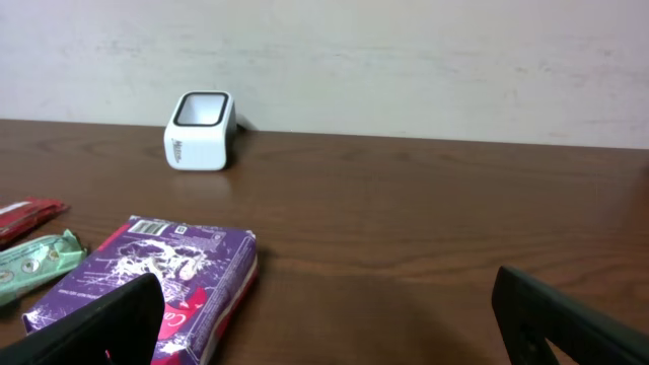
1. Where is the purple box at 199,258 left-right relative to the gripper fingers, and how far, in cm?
left 10
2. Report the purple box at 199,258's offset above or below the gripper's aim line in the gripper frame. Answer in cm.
down 9
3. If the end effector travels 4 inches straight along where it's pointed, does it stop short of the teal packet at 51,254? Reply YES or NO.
YES
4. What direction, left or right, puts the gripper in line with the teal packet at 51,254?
left
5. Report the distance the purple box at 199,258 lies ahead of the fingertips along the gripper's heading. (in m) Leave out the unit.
0.13
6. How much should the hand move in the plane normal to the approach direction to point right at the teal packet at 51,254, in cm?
left 25; down 11
